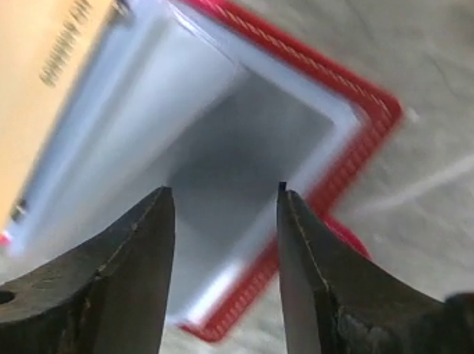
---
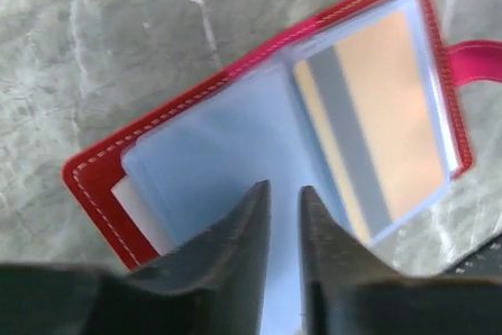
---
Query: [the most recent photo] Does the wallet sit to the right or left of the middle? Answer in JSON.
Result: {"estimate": "right"}
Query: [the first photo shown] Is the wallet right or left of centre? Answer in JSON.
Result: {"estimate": "left"}
